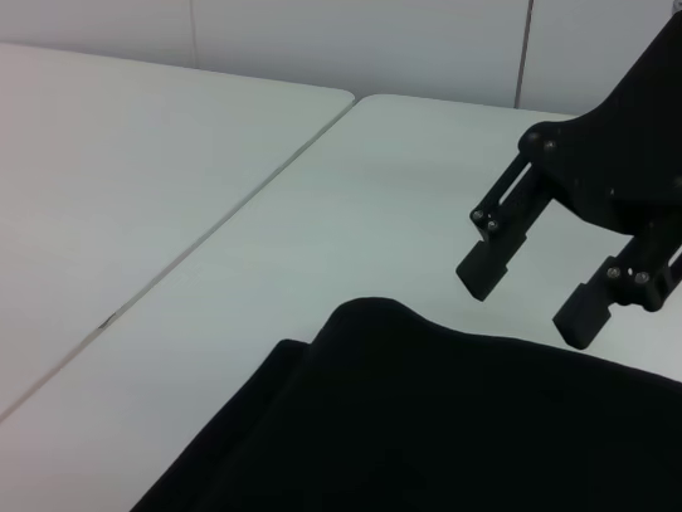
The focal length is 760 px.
Question: Which of the surface at [566, 248] or the shirt located at [422, 444] is the shorter distance from the camera?
Answer: the shirt located at [422, 444]

Question: How far back is the surface at [91, 15] relative to the surface at [583, 471], as seen by the camera?
Answer: roughly 58.2cm

Question: Find the distance between the shirt located at [422, 444] and the surface at [91, 15].
Answer: roughly 76.0cm

Question: How far do you reckon the surface at [651, 198] is from the surface at [492, 159]?
Answer: roughly 38.9cm

Question: Out of the surface at [651, 198] and the surface at [492, 159], which one is the farther away?
Answer: the surface at [492, 159]

Question: what's the real distance the surface at [107, 195] to the surface at [566, 248]
Answer: roughly 35.2cm

Question: How far is it from the surface at [583, 471] over to the surface at [429, 117]?
Answer: roughly 49.0cm

Question: Is the surface at [429, 117] nearer to the camera than the surface at [107, 195], or the other way round?
Answer: the surface at [107, 195]

